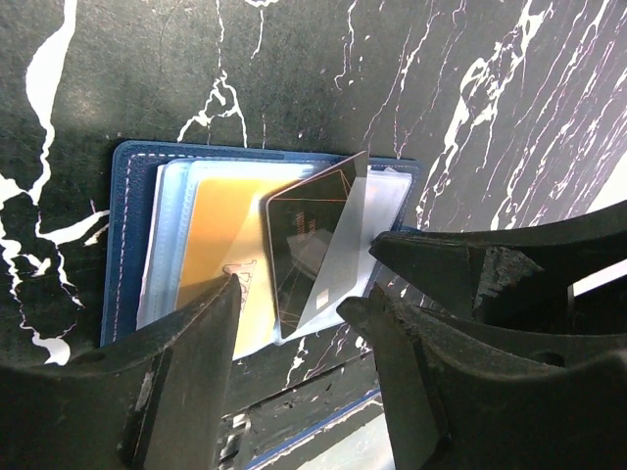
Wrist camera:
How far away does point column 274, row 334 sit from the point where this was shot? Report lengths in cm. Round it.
Roughly 19 cm.
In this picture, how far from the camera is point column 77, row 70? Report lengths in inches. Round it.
Roughly 4 in.
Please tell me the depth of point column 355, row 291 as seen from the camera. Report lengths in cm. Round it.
Roughly 22 cm.
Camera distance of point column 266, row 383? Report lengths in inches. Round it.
Roughly 9 in.
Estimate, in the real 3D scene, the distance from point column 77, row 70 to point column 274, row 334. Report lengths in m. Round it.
Roughly 0.14 m.
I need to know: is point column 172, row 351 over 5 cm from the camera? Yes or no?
Yes.
